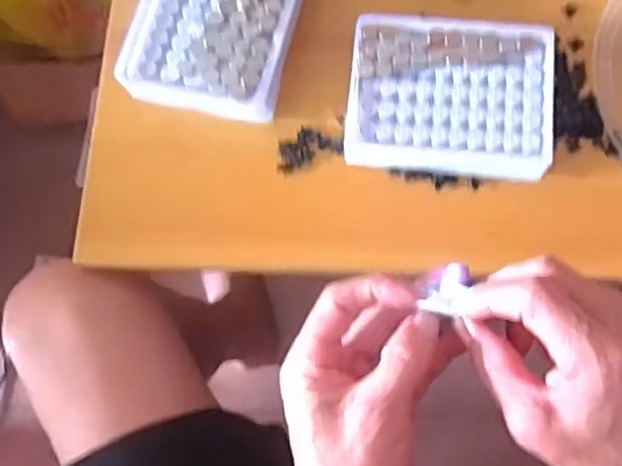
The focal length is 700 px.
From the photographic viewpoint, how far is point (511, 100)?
17.17 inches

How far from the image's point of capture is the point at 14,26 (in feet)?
2.82

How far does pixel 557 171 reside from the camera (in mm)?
451

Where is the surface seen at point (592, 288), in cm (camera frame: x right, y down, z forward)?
(13.0, 2.6, 30.9)

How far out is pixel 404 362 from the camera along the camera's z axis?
32.5 cm

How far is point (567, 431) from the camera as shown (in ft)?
0.99

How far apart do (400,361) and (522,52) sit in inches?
9.06

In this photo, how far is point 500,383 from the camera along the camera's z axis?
1.060ft

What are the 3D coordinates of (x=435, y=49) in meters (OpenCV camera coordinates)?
(0.082, -0.119, 0.445)

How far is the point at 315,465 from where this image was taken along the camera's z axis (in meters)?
0.33

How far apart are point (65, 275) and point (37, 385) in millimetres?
71

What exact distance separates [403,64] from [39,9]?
579 mm

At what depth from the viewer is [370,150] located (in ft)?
1.45

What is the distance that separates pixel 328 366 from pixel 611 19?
311 millimetres

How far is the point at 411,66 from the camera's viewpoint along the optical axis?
445mm

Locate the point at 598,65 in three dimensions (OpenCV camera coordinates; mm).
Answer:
(197, -114, 453)
